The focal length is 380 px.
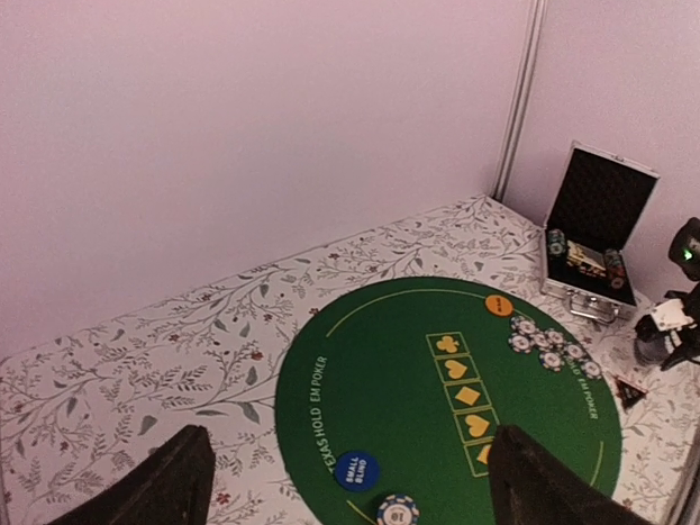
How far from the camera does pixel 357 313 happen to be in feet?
1.884

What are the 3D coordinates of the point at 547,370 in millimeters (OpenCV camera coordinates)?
(290, 159, 496)

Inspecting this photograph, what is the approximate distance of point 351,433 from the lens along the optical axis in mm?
412

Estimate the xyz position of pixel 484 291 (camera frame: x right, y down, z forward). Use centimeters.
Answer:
(23.3, 5.1, 63.3)

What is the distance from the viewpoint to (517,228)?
82.7 cm

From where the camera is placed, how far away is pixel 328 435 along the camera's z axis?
16.05 inches

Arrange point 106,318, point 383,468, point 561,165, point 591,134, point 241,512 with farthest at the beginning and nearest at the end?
point 561,165
point 591,134
point 106,318
point 383,468
point 241,512

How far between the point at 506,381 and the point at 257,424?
33.0 centimetres

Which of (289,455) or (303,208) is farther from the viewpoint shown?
(303,208)

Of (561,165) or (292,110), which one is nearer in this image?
(292,110)

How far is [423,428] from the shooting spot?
1.377ft

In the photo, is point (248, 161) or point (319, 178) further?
point (319, 178)

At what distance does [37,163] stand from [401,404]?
1.760ft

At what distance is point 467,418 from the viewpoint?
433 millimetres

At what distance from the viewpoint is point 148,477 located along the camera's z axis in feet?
0.210

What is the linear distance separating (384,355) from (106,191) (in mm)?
431

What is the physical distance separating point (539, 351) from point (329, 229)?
419 millimetres

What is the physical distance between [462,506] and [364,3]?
672mm

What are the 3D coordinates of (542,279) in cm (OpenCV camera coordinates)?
(36.4, 3.3, 66.5)

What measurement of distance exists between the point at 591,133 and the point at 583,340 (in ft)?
1.551

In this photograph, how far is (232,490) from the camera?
34.1 centimetres

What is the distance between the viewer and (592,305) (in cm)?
60.4

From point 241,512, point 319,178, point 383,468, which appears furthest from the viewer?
point 319,178
